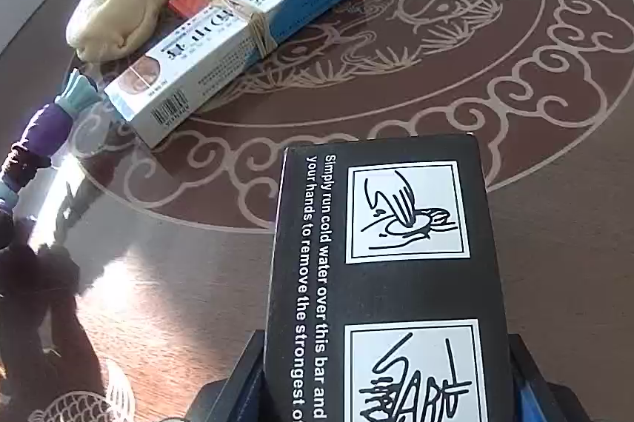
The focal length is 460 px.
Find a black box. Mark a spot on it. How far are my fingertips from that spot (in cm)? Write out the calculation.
Where the fingertips would meet: pixel (386, 350), depth ≈ 12.9 cm
Black box: pixel (389, 393), depth ≈ 9.3 cm
Ahead = object depth − fingertip depth = 9.3 − 12.9 = -3.6 cm
Right of the fingertips ≈ 0.0 cm
Down from the fingertips ≈ 0.0 cm
Distance = √(ahead² + right² + down²) = √((-3.6)² + 0.0² + 0.0²) = 3.6 cm
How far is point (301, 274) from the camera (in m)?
0.11
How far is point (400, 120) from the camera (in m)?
0.18
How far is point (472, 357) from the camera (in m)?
0.10
